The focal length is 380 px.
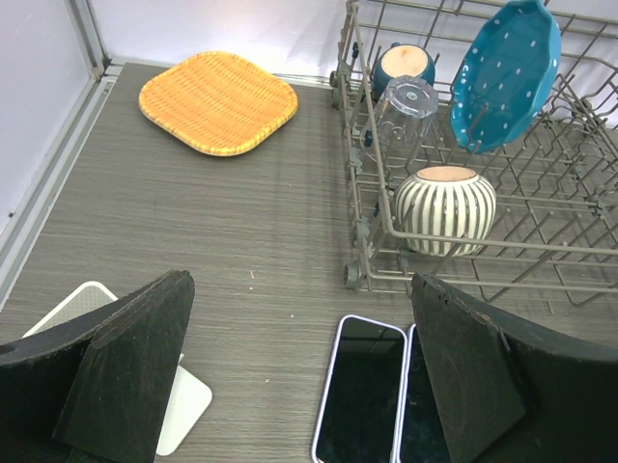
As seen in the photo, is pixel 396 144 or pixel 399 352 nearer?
pixel 399 352

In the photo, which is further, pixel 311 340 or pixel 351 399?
pixel 311 340

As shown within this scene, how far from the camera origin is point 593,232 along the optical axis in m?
0.54

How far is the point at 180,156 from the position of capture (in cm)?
51.4

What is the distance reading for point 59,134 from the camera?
559mm

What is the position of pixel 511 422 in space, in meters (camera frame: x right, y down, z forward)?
(0.042, 0.040, 0.079)

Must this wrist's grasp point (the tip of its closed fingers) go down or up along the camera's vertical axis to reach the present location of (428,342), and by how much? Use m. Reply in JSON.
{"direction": "down", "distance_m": 0.019}

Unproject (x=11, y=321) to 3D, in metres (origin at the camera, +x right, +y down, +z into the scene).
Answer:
(-0.293, 0.086, 0.367)

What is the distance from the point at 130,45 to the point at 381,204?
0.56 metres

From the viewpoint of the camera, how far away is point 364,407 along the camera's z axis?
1.179ft

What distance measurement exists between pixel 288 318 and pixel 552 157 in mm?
520

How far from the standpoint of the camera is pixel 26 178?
50.7 centimetres

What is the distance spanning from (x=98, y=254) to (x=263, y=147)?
257 mm

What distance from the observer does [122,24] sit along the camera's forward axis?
60.5cm

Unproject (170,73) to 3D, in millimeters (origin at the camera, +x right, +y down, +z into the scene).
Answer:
(-212, -244, 573)

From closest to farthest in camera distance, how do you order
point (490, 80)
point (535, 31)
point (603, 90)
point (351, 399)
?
point (351, 399) < point (535, 31) < point (490, 80) < point (603, 90)

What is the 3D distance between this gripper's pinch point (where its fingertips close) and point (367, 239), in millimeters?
223

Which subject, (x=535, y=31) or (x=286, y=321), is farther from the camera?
(x=535, y=31)

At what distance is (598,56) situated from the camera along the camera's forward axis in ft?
2.11

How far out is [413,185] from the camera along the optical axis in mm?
381

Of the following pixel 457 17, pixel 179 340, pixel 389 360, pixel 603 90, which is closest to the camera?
pixel 179 340

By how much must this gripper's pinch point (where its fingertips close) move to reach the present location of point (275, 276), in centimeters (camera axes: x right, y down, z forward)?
(-3.6, 3.1, 28.4)

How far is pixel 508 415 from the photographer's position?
8.0 centimetres

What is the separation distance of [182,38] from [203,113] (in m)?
0.17

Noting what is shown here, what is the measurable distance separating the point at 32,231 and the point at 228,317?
10.04 inches

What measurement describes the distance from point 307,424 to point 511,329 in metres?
0.31

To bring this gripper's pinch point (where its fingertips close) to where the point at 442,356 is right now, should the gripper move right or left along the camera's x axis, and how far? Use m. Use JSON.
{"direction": "right", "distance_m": 0.045}
